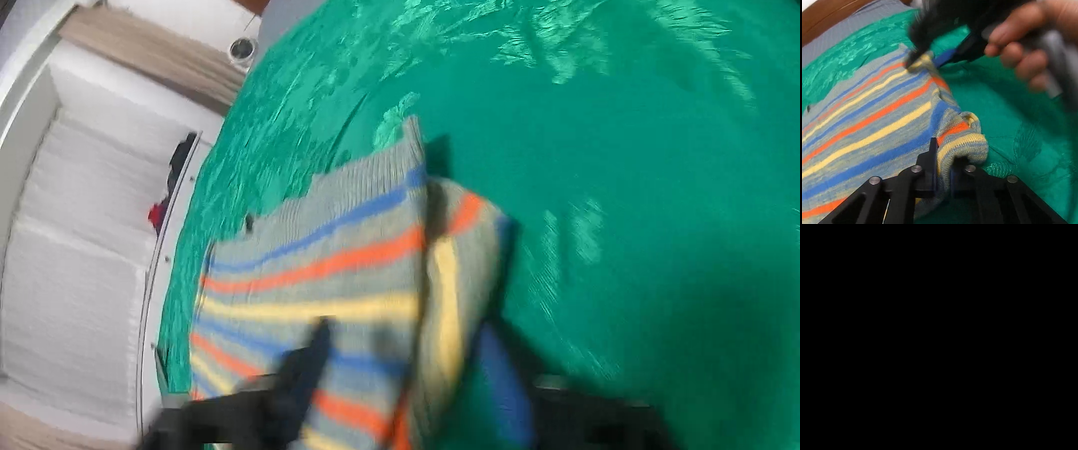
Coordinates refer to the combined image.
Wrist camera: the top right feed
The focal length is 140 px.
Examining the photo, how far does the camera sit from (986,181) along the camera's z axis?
69 mm

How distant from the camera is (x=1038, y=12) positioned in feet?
0.21

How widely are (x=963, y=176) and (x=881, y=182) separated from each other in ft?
0.17

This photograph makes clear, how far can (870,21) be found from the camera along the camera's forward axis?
77.8 centimetres

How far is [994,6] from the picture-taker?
9.0 centimetres

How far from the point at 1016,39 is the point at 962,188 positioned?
0.368 ft

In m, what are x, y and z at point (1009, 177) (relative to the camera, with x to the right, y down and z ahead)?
(0.042, 0.041, 0.069)

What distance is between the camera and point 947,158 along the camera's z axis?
0.09 metres

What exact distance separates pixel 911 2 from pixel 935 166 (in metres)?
1.96

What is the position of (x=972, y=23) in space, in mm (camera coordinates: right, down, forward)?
(31, -85, 110)

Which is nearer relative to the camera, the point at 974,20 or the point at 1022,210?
the point at 1022,210

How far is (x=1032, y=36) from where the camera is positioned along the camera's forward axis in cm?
7.5

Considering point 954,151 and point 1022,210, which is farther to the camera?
point 954,151

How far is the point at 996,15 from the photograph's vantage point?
0.303ft

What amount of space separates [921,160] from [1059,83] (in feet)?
0.39

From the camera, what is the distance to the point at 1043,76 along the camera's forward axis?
7.7cm
